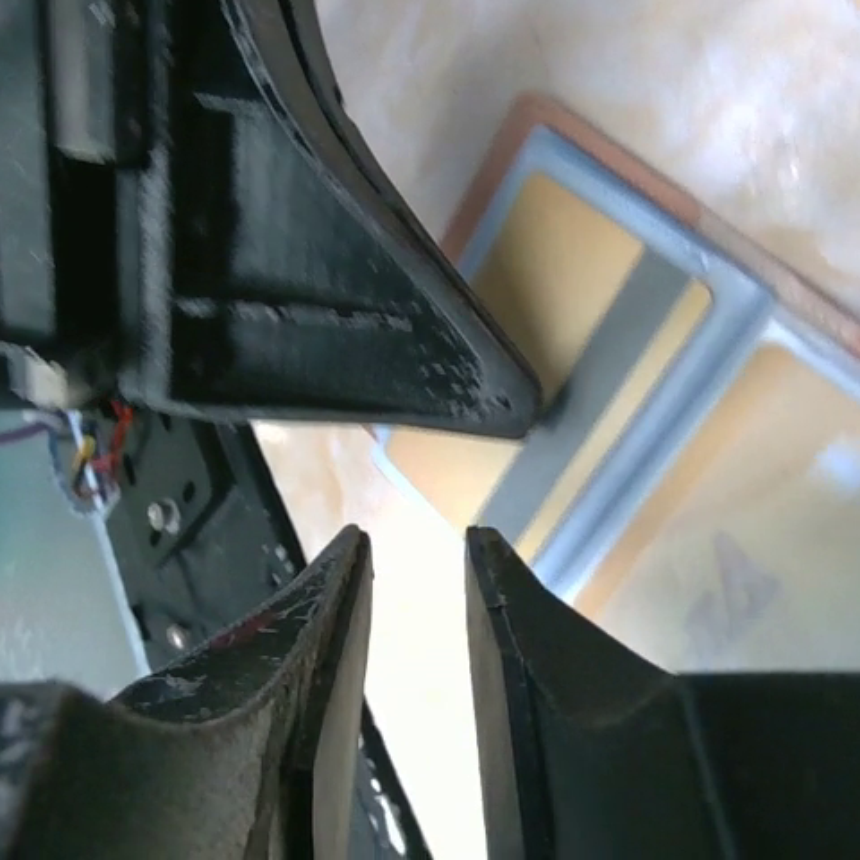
**Question:** In which horizontal direction in the image must the gold credit card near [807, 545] be moved to line up with the gripper?
**Answer:** left

**Question:** Would a straight-line move of 2 inches from the gripper's fingertips be too short to reach the wallet?
**Answer:** yes

